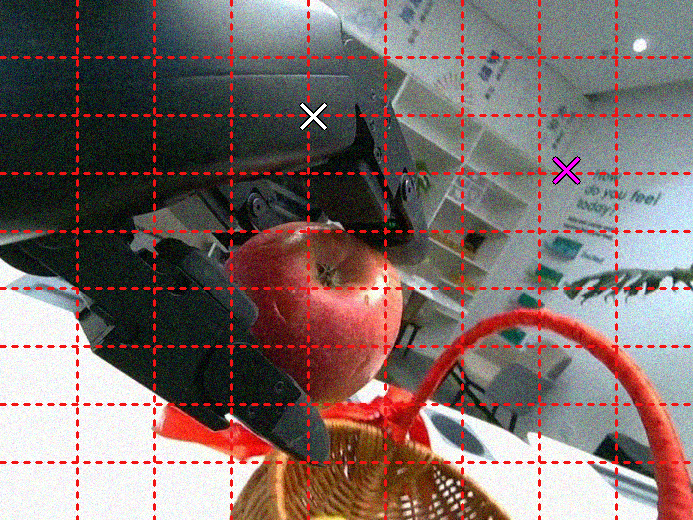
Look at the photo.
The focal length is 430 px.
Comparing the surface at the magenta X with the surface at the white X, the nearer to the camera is the surface at the white X.
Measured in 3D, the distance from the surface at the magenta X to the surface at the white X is 418 centimetres.
